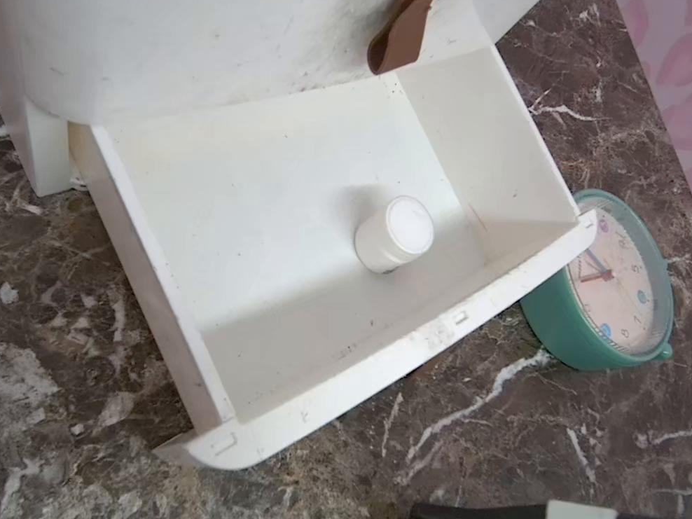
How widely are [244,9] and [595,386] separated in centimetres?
35.6

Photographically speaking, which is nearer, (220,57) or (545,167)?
(220,57)

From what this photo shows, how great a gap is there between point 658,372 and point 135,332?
0.420m

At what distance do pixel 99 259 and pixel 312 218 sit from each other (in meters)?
0.120

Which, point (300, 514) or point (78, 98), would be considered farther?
point (300, 514)

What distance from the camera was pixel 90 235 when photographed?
0.223 meters

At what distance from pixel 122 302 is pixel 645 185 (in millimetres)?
498

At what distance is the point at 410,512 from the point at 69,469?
18.2cm

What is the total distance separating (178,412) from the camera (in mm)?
216

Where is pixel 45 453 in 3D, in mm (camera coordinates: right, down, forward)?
(-130, 78, 183)

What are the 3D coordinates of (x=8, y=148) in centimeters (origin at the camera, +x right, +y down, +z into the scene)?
(-16.5, -5.1, 21.7)

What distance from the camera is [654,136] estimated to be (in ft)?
1.797

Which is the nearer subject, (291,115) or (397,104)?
(291,115)

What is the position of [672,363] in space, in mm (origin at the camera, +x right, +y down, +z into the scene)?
(279, 87, 439)

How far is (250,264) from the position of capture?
25.2 cm

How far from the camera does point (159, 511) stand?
197 millimetres

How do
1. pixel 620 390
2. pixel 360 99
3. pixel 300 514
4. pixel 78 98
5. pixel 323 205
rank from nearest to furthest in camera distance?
pixel 78 98 → pixel 300 514 → pixel 323 205 → pixel 360 99 → pixel 620 390

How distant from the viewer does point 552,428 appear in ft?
1.118

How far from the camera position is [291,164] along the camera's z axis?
0.287 m

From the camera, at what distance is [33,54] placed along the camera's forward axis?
5.35 inches

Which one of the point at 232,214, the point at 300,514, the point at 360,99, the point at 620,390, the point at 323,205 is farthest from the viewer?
the point at 620,390

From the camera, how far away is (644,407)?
0.400 metres

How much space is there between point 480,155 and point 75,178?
0.242 meters
